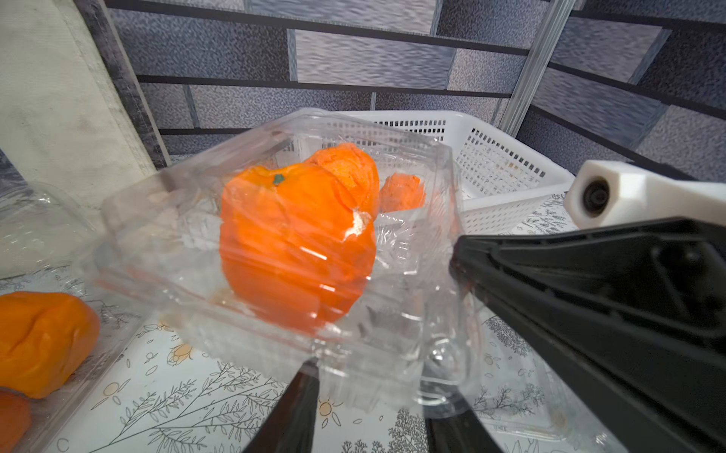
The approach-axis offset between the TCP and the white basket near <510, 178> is thirty-four centimetres.
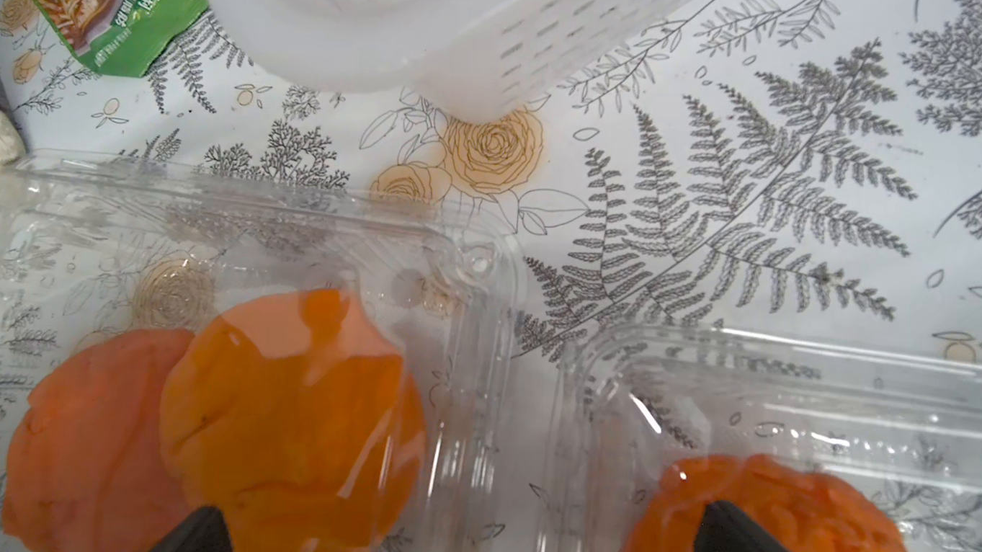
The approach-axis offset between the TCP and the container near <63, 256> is thirteen centimetres.
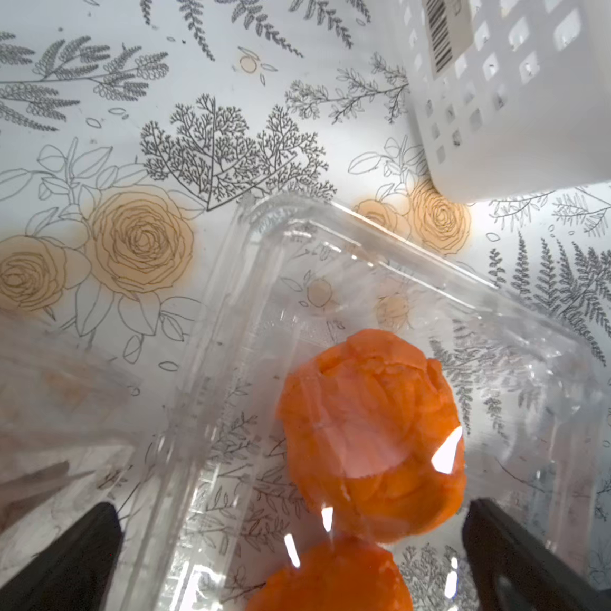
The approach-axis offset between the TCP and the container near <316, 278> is nine centimetres.
